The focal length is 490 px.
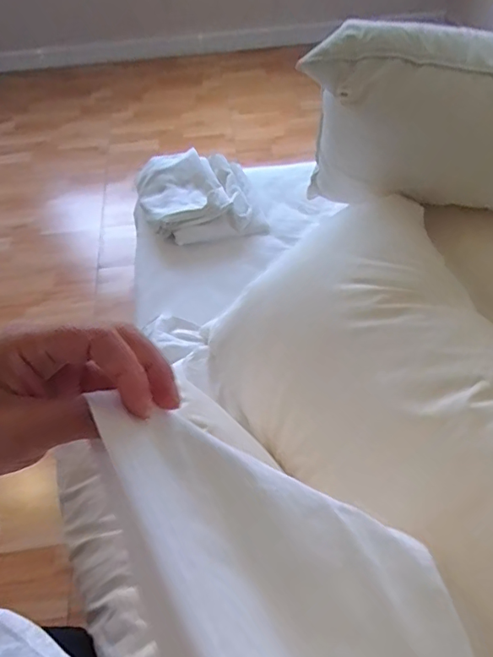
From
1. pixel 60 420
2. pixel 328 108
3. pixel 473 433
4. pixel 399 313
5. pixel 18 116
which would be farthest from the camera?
pixel 18 116

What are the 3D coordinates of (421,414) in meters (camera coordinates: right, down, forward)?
(0.193, 0.095, 0.537)

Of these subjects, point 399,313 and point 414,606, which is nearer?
point 414,606

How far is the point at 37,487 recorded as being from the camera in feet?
4.005

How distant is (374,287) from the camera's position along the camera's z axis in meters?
0.636

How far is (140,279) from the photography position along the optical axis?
3.453 ft

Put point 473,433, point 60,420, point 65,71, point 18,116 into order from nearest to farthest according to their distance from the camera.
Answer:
point 60,420 → point 473,433 → point 18,116 → point 65,71

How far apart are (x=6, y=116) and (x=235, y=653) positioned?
7.504 ft

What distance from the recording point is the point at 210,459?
0.251 metres

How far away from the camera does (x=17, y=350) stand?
21.4 cm

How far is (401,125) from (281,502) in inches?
23.39

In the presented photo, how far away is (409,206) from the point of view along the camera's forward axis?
75.7 centimetres

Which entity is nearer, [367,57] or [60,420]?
[60,420]

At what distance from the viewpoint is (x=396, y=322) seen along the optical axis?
1.975 ft

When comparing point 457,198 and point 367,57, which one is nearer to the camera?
point 367,57

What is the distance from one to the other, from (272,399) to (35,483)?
822mm

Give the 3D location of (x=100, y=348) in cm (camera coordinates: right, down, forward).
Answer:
(-6.4, 0.9, 21.4)

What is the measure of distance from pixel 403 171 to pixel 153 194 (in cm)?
62.4

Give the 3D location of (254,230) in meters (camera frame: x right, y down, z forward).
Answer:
(0.019, -0.227, 1.133)

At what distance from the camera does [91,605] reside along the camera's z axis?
1.552 ft

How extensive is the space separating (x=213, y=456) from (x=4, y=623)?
0.877ft

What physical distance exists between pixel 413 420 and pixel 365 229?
11.38 inches

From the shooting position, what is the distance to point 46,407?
0.217 meters
